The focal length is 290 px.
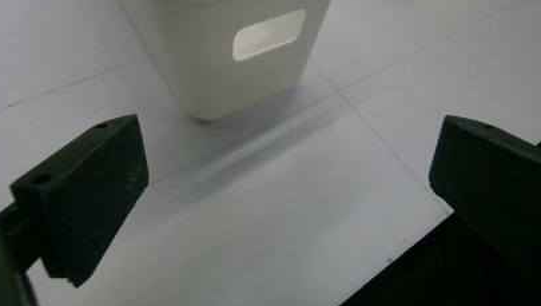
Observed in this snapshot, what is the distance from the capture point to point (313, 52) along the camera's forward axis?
230mm

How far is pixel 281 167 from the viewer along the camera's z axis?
0.589 feet

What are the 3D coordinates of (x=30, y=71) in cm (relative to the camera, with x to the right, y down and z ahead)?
(-16.3, -5.5, 19.4)

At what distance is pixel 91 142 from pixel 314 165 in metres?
0.135

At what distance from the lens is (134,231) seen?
0.153m

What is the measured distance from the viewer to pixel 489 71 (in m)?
0.240

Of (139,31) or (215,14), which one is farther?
(139,31)

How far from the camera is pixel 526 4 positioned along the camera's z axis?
0.955 ft

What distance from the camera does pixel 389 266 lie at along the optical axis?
6.21 inches

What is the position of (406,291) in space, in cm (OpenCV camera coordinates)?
(7.2, 7.3, 15.3)

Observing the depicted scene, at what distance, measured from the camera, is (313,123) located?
198mm

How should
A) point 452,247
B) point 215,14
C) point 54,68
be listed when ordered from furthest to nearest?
1. point 54,68
2. point 452,247
3. point 215,14

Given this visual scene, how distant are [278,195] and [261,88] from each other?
0.067 metres

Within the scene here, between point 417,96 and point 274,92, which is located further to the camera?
point 417,96

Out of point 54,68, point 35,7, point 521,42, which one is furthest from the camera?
point 521,42

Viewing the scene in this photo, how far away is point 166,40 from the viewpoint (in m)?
0.128

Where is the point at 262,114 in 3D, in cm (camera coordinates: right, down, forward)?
(-0.5, -2.6, 19.7)

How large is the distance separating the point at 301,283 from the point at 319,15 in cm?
14.0

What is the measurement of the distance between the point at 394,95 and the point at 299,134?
84 mm

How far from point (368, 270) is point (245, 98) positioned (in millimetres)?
121

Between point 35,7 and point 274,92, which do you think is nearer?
point 274,92

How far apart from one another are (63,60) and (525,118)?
13.52 inches

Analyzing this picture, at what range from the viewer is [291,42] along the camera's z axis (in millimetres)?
156
